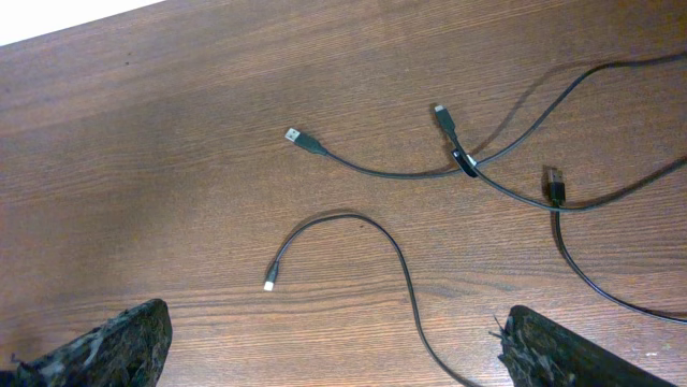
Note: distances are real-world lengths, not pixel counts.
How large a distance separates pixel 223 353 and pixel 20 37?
544 millimetres

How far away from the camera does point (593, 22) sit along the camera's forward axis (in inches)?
13.84

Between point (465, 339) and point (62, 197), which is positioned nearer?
point (465, 339)

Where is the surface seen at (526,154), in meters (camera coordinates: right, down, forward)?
(0.180, -0.038, 0.336)

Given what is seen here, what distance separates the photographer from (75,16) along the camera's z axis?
48.1 centimetres

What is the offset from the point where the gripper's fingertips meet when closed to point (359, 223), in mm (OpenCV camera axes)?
(19, -5, 258)

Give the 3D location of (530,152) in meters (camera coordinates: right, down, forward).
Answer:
(0.184, -0.040, 0.335)

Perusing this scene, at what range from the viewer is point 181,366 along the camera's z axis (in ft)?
1.168

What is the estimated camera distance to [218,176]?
39.5 cm

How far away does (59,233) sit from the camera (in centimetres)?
42.0

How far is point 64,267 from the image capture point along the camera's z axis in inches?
16.08

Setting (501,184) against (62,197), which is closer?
(501,184)

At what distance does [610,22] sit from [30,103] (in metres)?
0.713

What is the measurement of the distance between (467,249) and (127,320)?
30.2cm

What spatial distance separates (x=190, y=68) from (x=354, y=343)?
1.235ft

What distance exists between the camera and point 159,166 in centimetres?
41.3

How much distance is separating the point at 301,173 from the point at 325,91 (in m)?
0.098

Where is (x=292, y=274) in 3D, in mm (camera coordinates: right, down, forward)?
(-49, 83, 354)

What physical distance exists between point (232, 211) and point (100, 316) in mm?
191

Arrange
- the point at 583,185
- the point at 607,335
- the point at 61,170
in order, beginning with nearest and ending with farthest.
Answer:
1. the point at 607,335
2. the point at 583,185
3. the point at 61,170

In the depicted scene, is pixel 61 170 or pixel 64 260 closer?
pixel 64 260

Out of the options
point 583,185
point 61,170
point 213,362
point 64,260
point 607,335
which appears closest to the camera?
point 607,335

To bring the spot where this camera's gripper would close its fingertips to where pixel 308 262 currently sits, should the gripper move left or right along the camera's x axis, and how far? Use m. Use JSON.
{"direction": "left", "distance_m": 0.032}

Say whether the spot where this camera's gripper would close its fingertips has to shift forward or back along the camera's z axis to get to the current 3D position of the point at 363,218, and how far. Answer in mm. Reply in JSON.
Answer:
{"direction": "forward", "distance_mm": 257}

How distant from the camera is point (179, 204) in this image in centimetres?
39.7

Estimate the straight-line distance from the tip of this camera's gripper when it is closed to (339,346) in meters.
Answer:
0.260

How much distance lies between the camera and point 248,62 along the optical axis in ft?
1.382
